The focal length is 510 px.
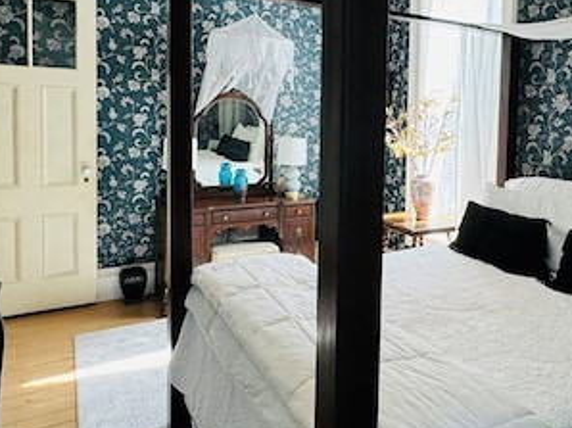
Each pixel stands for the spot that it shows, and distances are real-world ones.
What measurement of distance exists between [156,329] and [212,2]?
94.9 inches

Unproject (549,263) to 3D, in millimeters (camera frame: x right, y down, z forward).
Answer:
(1274, 236, 2329)

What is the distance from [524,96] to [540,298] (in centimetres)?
147

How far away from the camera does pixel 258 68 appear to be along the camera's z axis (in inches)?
158

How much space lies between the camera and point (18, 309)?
3864 millimetres

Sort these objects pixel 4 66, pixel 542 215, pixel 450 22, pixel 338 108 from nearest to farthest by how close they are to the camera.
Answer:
pixel 338 108 → pixel 542 215 → pixel 450 22 → pixel 4 66

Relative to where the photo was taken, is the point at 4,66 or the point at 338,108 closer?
the point at 338,108

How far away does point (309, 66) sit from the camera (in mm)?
4359

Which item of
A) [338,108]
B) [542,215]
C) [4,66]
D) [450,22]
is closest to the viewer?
[338,108]

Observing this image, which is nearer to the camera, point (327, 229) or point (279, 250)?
point (327, 229)

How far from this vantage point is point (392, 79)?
4.17 metres

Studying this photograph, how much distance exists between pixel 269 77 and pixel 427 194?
157 cm

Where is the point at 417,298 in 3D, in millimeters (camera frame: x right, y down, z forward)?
(558, 337, 2113)

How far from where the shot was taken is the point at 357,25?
0.86 m

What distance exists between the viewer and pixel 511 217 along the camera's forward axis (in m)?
2.46

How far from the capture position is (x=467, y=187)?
335 centimetres

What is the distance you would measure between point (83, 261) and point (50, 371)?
0.99 meters

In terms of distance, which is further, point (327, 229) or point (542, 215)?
point (542, 215)

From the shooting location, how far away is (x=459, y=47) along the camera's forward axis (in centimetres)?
323

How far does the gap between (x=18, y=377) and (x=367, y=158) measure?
2809 millimetres

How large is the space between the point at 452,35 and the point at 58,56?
2738 millimetres

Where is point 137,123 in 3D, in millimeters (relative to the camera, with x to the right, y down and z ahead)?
(-1082, -716, 4055)

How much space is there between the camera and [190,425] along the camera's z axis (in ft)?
8.14
